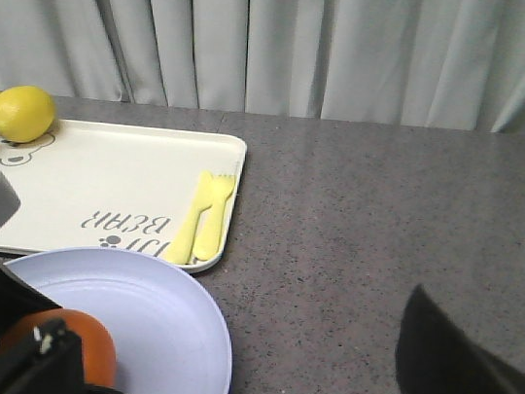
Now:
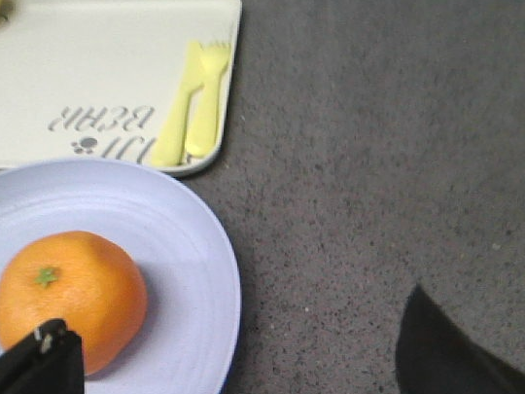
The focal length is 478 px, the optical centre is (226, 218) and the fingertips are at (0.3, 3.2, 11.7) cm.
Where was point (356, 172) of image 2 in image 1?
[330, 287]
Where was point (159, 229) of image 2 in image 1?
[167, 313]
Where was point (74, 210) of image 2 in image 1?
[97, 290]
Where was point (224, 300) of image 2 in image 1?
[217, 373]
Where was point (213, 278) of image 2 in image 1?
[209, 355]
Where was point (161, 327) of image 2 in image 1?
[161, 391]
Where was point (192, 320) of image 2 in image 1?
[188, 389]
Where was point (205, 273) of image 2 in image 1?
[203, 351]
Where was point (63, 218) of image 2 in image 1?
[88, 296]
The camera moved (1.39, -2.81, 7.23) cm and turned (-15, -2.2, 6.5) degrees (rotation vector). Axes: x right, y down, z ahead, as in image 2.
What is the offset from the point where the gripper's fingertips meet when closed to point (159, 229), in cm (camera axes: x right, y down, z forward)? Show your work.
In image 1: (167, 313)
Lens distortion: small
With the camera's turn undone = (167, 313) rotated by (15, 2.2, -6.5) degrees = (190, 192)
Shift in y = 192 − 229 = -37 px
Pixels from centre = 192 − 218 = -26 px
Depth = (focal length × move down − pixels from centre × move ahead) ÷ shift = (478 × (-2.81) − (-26) × 7.23) ÷ (-37) = (-1343.18 − (-187.98)) ÷ (-37) = -1155.2 ÷ (-37) = 31.2 cm
Right of the camera = (x − centre x) × depth ÷ focal length = (159 − 226) × 31.2 ÷ 478 = -4.4 cm
Down from the camera = (y − centre y) × depth ÷ focal length = (229 − 218) × 31.2 ÷ 478 = 0.7 cm
Offset = (right, down, depth) − fingertips = (-4.4, 0.7, 31.2) − (0.3, 3.2, 11.7) = (-4.7, -2.5, 19.5) cm
Between the fingers? no
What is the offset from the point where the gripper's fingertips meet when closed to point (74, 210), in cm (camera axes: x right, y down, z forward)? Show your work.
In image 1: (97, 290)
Lens distortion: small
With the camera's turn undone = (97, 290) rotated by (15, 2.2, -6.5) degrees = (119, 177)
Shift in x = 119 − 74 = 45 px
Pixels from centre = 119 − 226 = -107 px
Depth = (focal length × move right − pixels from centre × move ahead) ÷ shift = (478 × 1.39 − (-107) × 7.23) ÷ 45 = (664.42 − (-773.61)) ÷ 45 = 1438.03 ÷ 45 = 32.0 cm
Right of the camera = (x − centre x) × depth ÷ focal length = (74 − 226) × 32.0 ÷ 478 = -10.2 cm
Down from the camera = (y − centre y) × depth ÷ focal length = (210 − 218) × 32.0 ÷ 478 = -0.5 cm
Offset = (right, down, depth) − fingertips = (-10.2, -0.5, 32.0) − (0.3, 3.2, 11.7) = (-10.5, -3.7, 20.3) cm
Between the fingers? no
